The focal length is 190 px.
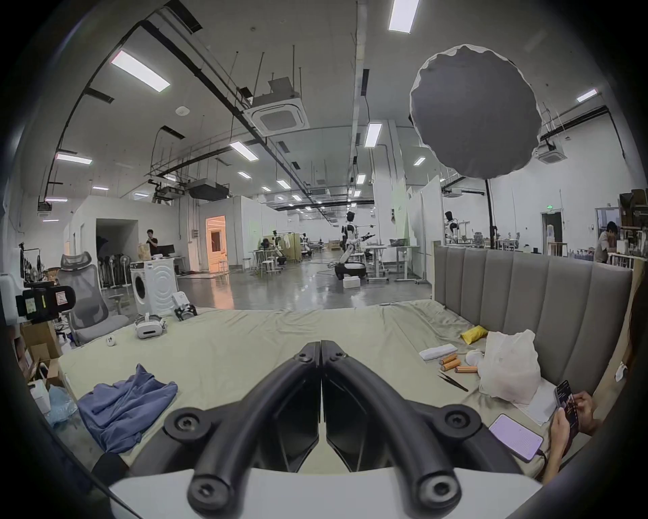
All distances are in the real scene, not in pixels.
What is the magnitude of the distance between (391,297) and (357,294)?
613 millimetres

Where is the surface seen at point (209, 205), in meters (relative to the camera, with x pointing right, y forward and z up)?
(-4.772, 6.856, 2.240)

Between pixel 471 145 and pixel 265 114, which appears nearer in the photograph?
pixel 471 145

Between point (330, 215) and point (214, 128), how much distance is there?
5584mm

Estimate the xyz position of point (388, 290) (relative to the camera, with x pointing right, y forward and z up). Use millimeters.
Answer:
(1123, 3197, -535)

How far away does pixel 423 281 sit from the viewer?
3.38 m

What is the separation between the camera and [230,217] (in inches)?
268.80

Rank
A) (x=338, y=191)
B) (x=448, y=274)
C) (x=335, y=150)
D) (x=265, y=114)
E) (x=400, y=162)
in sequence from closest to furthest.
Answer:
(x=448, y=274)
(x=265, y=114)
(x=400, y=162)
(x=335, y=150)
(x=338, y=191)

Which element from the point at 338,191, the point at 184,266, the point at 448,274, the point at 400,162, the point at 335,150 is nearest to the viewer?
the point at 448,274

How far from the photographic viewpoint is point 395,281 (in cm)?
383.6

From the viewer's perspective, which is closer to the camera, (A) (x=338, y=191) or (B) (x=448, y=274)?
(B) (x=448, y=274)

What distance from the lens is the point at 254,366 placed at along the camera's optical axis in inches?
23.44

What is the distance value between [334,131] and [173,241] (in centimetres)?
760.2

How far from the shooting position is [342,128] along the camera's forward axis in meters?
5.84

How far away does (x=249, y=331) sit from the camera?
35.24 inches

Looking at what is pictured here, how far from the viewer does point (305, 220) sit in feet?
25.53

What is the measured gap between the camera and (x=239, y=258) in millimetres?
6829

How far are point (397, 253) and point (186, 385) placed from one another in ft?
15.50

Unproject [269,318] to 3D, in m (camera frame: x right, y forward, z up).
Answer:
(-0.323, 1.068, -0.342)

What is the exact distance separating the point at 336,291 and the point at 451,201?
8523mm

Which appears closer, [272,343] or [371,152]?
[272,343]

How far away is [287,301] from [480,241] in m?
9.18

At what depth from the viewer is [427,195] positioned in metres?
2.88
